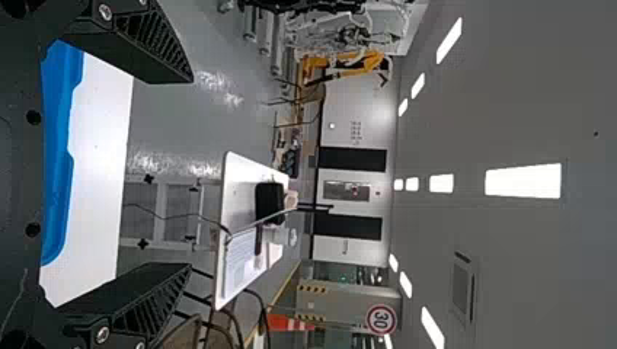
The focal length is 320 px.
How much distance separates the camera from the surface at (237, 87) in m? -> 3.18
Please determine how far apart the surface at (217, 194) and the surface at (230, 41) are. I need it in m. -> 1.42
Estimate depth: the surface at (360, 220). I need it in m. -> 9.63
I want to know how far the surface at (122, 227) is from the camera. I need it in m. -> 1.65
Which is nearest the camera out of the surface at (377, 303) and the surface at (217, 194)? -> surface at (217, 194)
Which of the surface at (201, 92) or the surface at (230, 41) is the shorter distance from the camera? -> surface at (201, 92)
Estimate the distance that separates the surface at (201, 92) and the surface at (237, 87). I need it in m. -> 0.77
